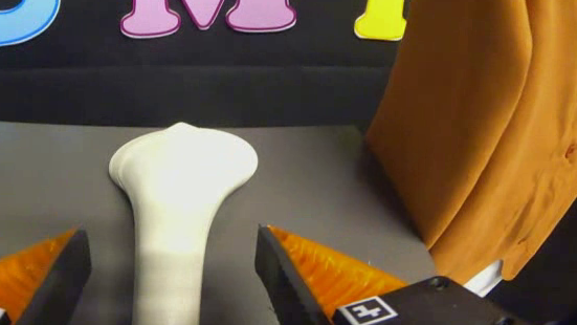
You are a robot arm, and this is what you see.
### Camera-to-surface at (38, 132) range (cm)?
Somewhere near 28.7 centimeters.

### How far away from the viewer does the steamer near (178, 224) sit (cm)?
Maybe 19.4 centimeters.

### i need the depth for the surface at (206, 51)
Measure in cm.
It's roughly 64.0 centimeters from the lens.

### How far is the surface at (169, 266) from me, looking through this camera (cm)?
Depth: 17.6 centimeters.

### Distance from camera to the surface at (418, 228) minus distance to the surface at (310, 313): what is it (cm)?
18.6 centimeters.

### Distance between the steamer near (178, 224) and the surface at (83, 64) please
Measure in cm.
Around 55.4 centimeters.

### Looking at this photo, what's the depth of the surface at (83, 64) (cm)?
About 55.4 centimeters from the camera.

